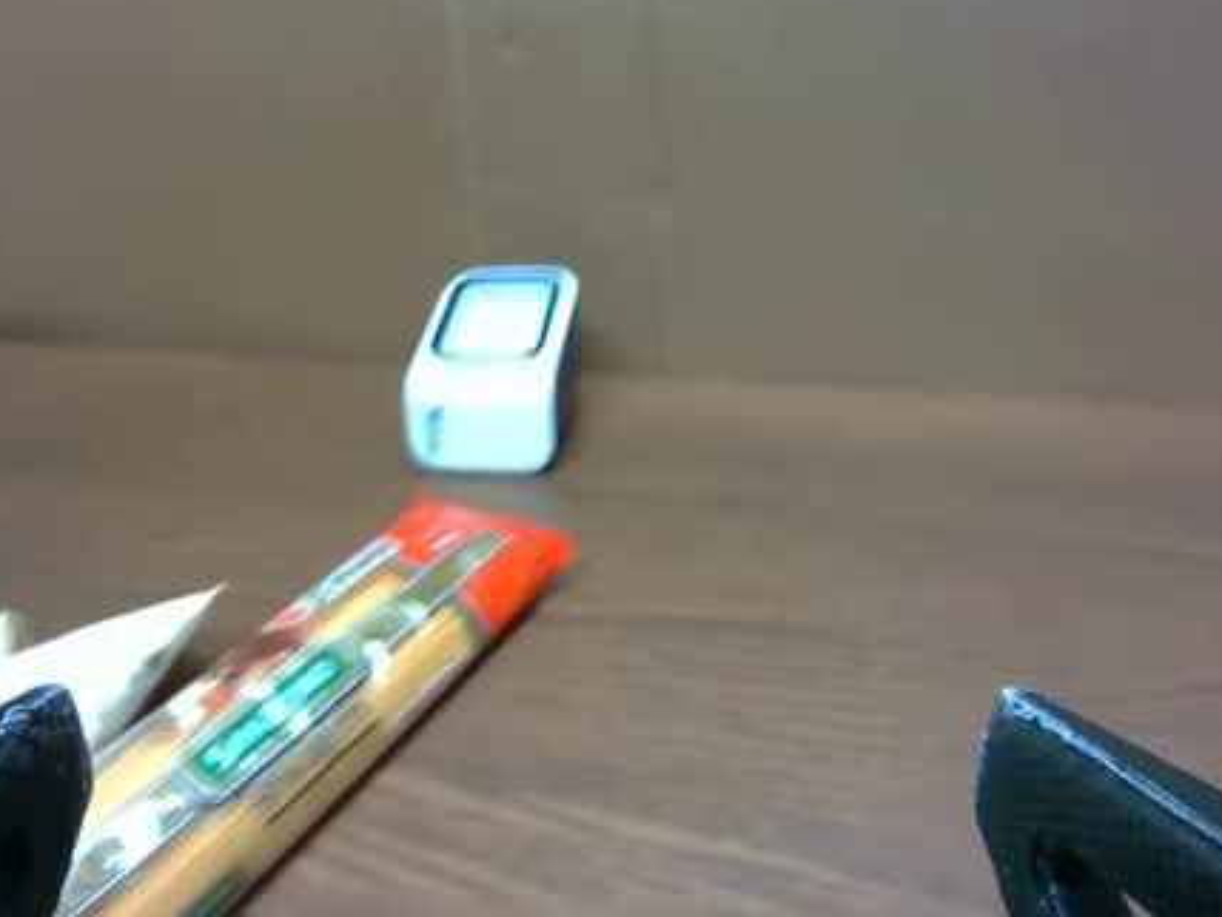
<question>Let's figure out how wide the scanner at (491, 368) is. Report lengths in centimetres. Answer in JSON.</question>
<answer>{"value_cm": 9.6}</answer>
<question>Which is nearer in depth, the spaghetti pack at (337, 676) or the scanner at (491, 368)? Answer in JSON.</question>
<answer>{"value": "spaghetti pack"}</answer>
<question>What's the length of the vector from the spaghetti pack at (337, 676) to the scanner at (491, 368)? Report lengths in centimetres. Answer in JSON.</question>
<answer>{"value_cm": 23.8}</answer>
